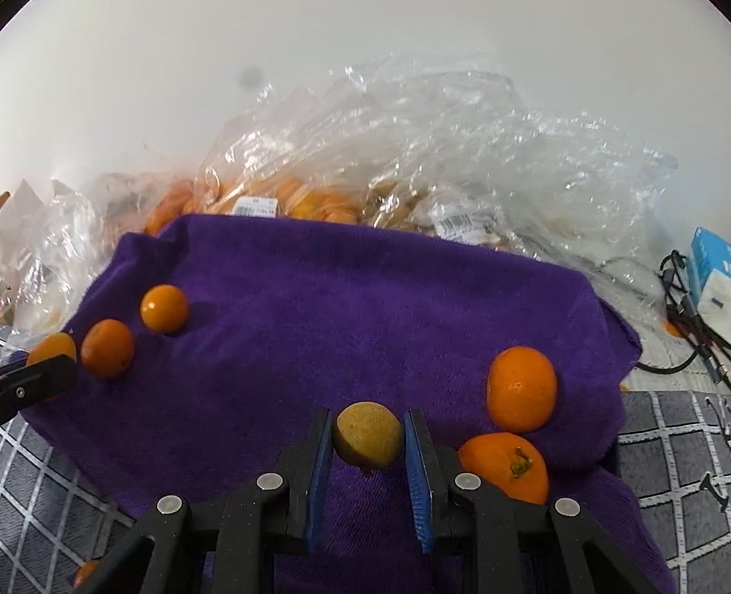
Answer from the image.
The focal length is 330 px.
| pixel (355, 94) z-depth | 0.27 meters. |
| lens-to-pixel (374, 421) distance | 0.11 meters. |
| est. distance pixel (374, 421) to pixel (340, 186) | 0.23 meters. |
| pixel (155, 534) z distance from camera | 0.05 meters. |
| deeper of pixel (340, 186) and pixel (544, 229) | Pixel (340, 186). |
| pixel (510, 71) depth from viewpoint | 0.25 meters. |
